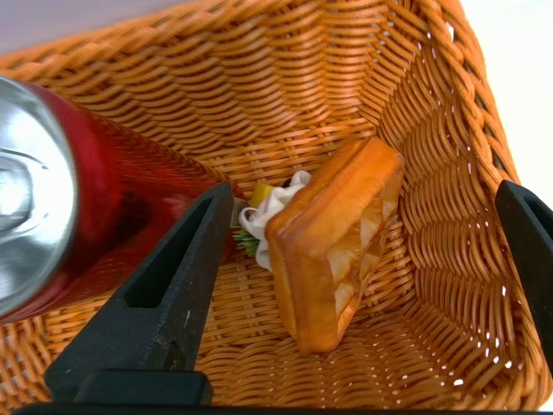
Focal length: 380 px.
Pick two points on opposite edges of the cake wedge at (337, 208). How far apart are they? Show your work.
Physical size ≈ 10.6 cm
Edges: (284, 326), (370, 137)
Size in the image = √((370 - 284)² + (326 - 137)²) = 208 px
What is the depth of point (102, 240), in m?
0.098
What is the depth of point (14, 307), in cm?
8.2
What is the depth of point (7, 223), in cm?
8.1
